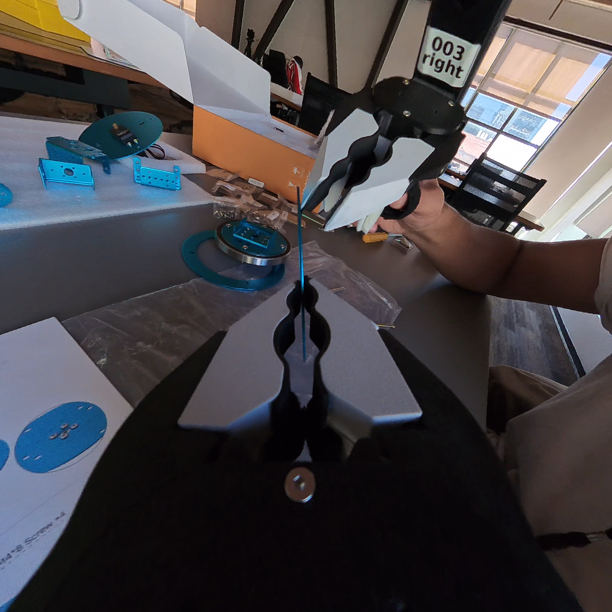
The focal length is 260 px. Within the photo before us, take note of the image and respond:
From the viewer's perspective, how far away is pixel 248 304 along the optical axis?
25.9cm

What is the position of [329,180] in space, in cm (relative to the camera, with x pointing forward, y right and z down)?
(16.7, 1.5, -8.2)

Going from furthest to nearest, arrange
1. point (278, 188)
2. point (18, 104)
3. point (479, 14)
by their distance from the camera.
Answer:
point (18, 104) > point (278, 188) > point (479, 14)

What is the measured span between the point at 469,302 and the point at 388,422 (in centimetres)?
46.0

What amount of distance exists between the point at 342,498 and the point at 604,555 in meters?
0.359

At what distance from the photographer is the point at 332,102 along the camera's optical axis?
79.17 inches

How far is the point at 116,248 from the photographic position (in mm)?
254

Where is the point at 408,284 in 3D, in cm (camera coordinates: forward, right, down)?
(41.6, 16.7, -3.4)

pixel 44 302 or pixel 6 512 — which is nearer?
pixel 6 512

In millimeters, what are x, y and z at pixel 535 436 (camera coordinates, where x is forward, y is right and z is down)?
(319, 285, 162)

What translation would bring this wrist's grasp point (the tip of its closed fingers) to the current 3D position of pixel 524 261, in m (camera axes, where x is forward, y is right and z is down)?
(0.225, 0.321, -0.050)

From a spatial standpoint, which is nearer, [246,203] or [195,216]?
[195,216]

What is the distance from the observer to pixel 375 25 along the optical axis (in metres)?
4.947

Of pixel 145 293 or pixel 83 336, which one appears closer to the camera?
pixel 83 336

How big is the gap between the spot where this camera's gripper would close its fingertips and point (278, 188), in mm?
413

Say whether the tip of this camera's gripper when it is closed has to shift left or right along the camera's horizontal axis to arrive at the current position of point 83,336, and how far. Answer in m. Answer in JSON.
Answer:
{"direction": "left", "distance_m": 0.156}

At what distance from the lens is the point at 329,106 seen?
6.667ft

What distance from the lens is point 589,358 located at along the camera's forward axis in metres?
2.003

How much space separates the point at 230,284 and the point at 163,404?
21.0cm

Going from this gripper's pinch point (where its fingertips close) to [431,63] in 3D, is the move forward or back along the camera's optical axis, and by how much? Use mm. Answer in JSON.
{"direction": "forward", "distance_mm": 40}

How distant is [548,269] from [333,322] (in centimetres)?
41.6

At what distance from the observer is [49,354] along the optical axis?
16.4cm

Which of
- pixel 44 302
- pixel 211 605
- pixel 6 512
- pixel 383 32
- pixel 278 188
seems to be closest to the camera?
pixel 211 605

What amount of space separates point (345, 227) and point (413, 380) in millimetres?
470

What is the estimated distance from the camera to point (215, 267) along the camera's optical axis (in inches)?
11.17

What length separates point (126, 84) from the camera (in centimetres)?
97.1

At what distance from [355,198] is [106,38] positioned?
64.7cm
